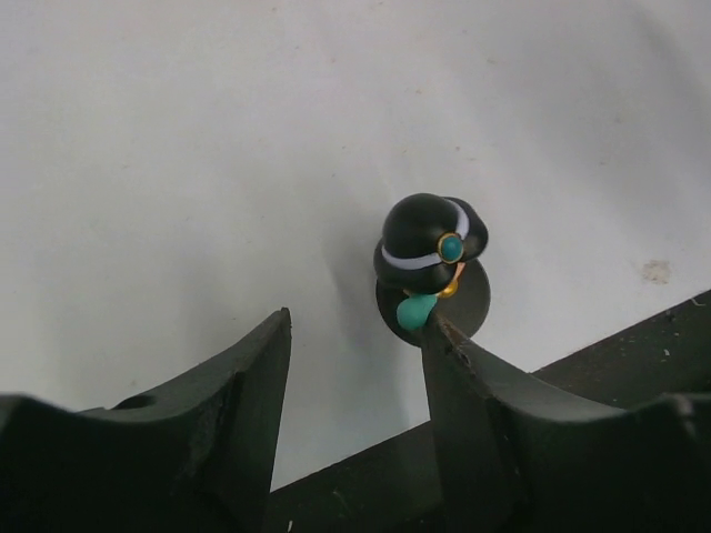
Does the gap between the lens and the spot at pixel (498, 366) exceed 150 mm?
nope
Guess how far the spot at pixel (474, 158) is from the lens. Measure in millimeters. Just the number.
194
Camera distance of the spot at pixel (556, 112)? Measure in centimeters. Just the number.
20.1
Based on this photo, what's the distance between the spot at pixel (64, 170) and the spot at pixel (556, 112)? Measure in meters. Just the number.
0.221
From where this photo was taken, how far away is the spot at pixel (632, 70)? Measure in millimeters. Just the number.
208
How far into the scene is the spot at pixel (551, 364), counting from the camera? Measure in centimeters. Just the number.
17.6
